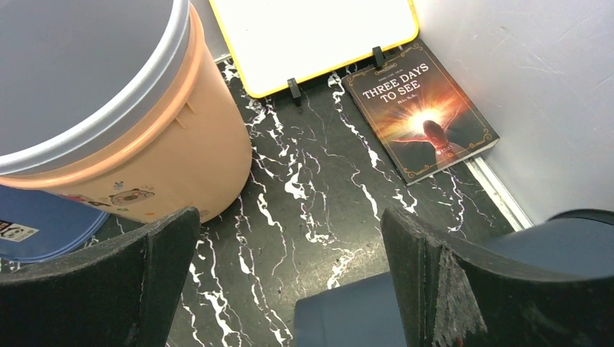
does the camera sit more than 72cm from pixel column 317, row 233
Write 1 for yes and 0 for no.
Answer: 0
which one closer to camera, pixel column 502, row 282 or pixel column 39, row 259?
Answer: Pixel column 502, row 282 is the nearer one.
what depth is pixel column 448, row 114 at
(in cm)
Answer: It's roughly 46.3cm from the lens.
